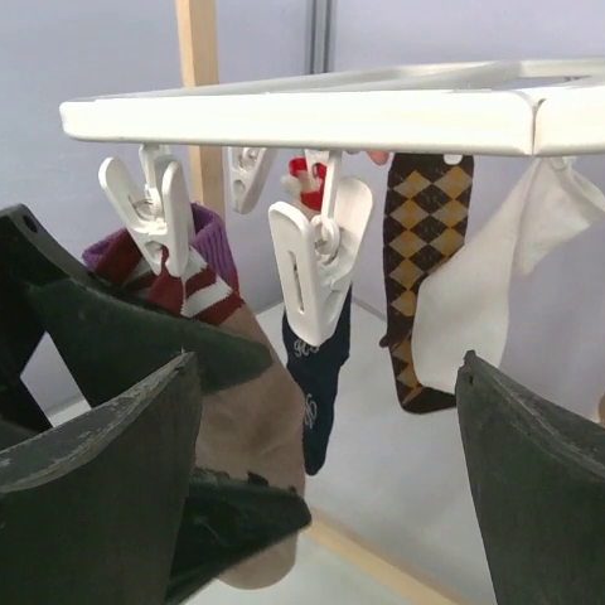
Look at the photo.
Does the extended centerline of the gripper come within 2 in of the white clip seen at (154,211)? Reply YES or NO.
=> NO
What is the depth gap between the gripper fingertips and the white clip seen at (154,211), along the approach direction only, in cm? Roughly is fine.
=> approximately 7 cm
